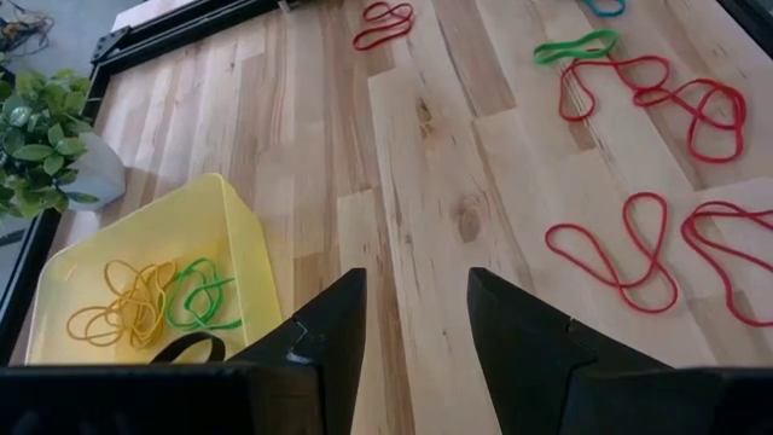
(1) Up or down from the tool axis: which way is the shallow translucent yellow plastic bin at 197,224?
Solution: Down.
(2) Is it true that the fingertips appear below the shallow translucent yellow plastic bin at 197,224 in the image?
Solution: Yes.
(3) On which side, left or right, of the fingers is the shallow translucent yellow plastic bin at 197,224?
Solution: Left.
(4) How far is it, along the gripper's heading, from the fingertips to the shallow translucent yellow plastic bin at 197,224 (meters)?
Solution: About 0.243 m.
